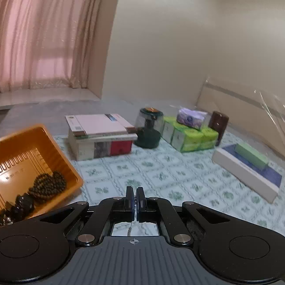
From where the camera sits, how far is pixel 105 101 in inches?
51.78

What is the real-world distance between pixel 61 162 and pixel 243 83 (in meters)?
1.811

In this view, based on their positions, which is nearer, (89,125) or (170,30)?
(89,125)

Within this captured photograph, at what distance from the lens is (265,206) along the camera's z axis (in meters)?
0.466

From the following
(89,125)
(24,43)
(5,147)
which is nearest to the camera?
(5,147)

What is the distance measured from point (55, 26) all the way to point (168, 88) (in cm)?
155.3

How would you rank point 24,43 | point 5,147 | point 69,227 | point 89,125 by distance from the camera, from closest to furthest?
point 69,227, point 5,147, point 89,125, point 24,43

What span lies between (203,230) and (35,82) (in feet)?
7.047

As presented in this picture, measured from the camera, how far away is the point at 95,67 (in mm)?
1552

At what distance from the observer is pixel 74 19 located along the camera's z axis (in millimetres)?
1453

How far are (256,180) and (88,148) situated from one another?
67.1cm

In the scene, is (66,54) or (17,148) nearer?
(17,148)

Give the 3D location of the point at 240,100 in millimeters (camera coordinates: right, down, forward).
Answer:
(1059, -464, 1494)

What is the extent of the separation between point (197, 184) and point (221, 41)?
75.58 inches

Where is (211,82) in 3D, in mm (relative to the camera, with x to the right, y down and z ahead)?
(853, -745, 1814)

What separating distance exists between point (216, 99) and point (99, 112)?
1.408 metres

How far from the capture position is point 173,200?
0.450 meters

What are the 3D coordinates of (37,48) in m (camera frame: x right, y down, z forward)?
(-1.215, -1.145, 1.402)

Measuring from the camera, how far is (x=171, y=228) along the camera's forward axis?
0.063m

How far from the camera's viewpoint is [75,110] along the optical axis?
991mm

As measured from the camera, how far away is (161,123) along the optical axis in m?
0.698

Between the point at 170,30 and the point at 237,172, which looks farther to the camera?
the point at 170,30

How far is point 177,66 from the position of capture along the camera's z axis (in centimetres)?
160.0
